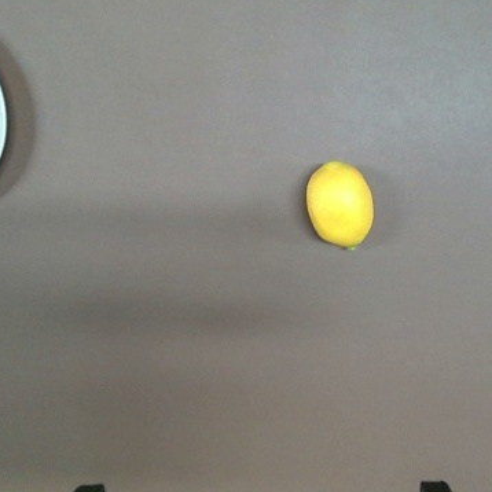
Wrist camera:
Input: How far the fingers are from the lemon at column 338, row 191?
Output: Looks like 374 mm.
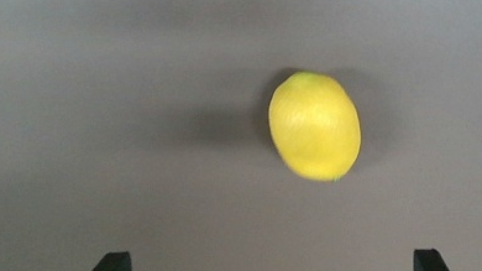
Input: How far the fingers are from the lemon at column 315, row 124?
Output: Looks like 154 mm.
